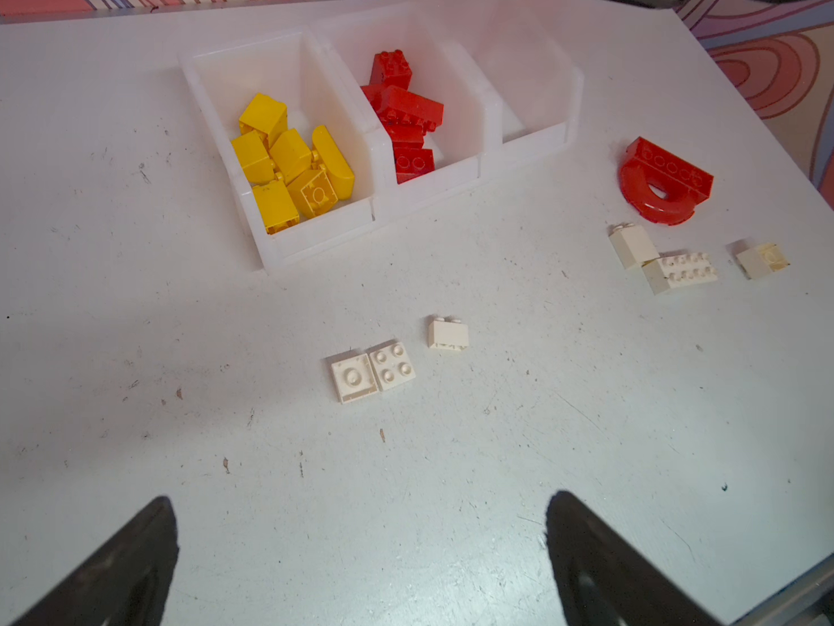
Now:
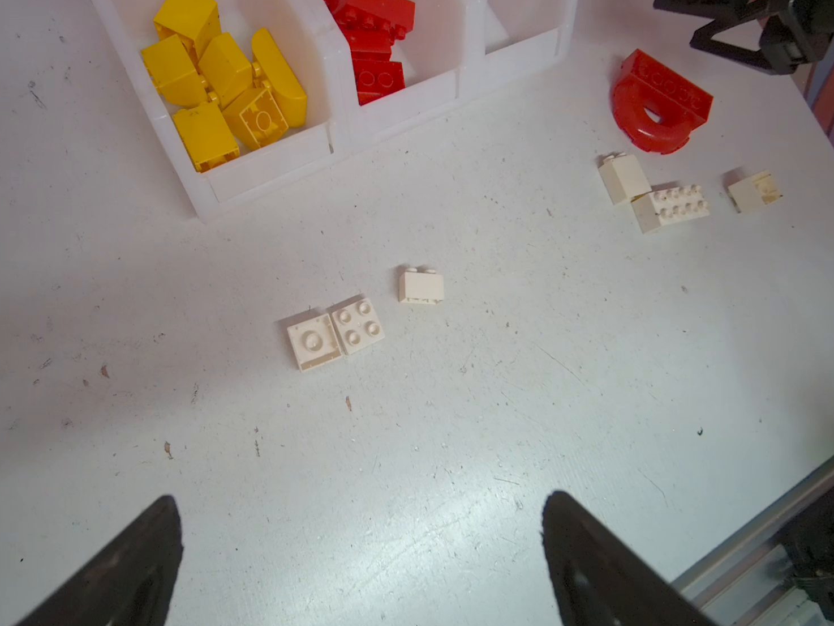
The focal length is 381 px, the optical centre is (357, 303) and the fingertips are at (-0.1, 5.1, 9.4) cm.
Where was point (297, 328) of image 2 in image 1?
[340, 365]
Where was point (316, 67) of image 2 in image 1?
[364, 155]
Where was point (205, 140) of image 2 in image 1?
[273, 209]
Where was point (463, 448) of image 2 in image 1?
[487, 485]
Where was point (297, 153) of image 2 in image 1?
[346, 220]
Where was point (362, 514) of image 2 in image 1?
[393, 539]
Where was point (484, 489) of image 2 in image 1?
[508, 526]
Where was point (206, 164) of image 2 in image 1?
[272, 228]
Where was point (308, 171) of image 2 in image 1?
[353, 235]
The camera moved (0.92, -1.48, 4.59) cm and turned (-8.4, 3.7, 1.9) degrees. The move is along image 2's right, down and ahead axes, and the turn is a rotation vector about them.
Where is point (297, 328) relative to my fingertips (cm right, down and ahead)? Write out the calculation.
Same point in image 1: (340, 365)
Lens distortion: small
With the camera's turn undone = (340, 365) rotated by (8.4, -3.7, -1.9) degrees = (317, 310)
Disparity in x = 317 - 297 = 20 px
Pixels from centre = 317 - 357 = -40 px
Depth = (focal length · move right - pixels from centre · move ahead) / disparity = (381 · 0.92 - (-40) · 4.59) / 20 = (350.52 - (-183.6)) / 20 = 534.12 / 20 = 26.7 cm
Right of the camera ≈ -4.2 cm
Down from the camera ≈ 1.6 cm
From the fingertips = (right, down, depth) - fingertips = (-4.2, 1.6, 26.7) - (-0.1, 5.1, 9.4) = (-4.1, -3.5, 17.3) cm
If I closed now, would that point be between the fingertips? no
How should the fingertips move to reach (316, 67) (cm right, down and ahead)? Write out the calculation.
Same point in image 1: (364, 155)
Lens distortion: small, but non-square pixels can throw off triangulation
Estimated depth ≈ 25.8 cm
Right of the camera ≈ -2.8 cm
Down from the camera ≈ -14.9 cm
From the fingertips = (right, down, depth) - fingertips = (-2.8, -14.9, 25.8) - (-0.1, 5.1, 9.4) = (-2.7, -20.0, 16.4) cm
If I closed now, would that point be between the fingertips? no
